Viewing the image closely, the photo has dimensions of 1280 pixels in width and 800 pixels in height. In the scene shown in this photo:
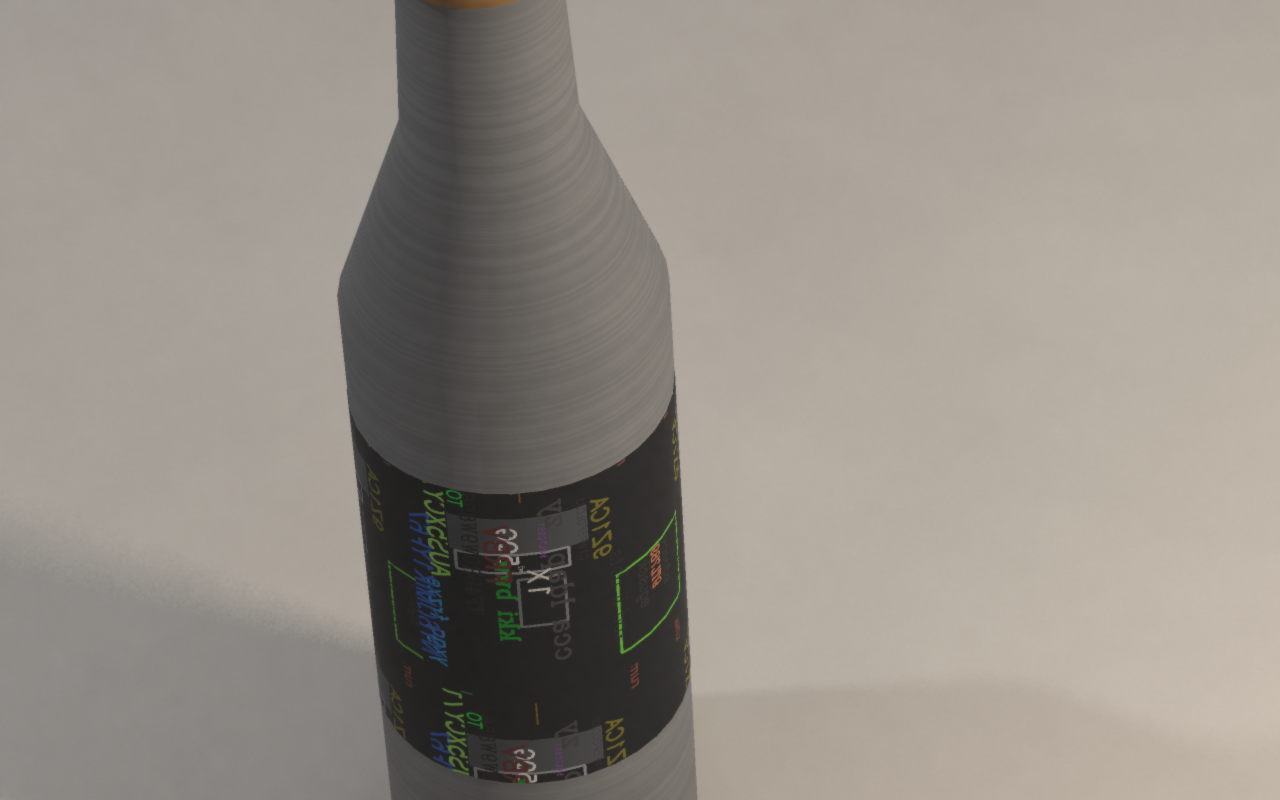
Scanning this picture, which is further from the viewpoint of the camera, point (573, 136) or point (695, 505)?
point (695, 505)

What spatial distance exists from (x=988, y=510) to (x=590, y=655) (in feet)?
0.498

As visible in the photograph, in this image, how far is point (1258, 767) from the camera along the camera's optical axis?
1.103m

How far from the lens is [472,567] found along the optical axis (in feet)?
3.336

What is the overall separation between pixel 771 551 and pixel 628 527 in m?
0.138

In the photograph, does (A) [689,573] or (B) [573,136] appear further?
(A) [689,573]

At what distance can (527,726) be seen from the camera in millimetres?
1043

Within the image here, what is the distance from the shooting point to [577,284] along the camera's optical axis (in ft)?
3.228

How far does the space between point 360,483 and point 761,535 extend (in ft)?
0.493

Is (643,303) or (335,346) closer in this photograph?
(643,303)

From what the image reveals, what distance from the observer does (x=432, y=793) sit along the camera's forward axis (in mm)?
1066

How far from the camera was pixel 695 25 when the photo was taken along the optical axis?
4.209 feet

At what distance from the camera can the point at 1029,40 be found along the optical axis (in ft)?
4.178

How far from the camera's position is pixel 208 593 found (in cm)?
115.3

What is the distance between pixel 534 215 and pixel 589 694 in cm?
10.9

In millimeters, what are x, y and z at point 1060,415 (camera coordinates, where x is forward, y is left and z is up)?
(1181, -89, -3)

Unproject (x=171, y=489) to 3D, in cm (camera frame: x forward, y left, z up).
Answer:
(117.6, 9.8, -1.9)

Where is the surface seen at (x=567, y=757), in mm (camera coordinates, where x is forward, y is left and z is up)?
(1050, 14, -67)

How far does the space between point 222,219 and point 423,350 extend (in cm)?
26.0

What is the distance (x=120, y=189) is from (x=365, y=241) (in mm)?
263

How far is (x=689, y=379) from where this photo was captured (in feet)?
3.919
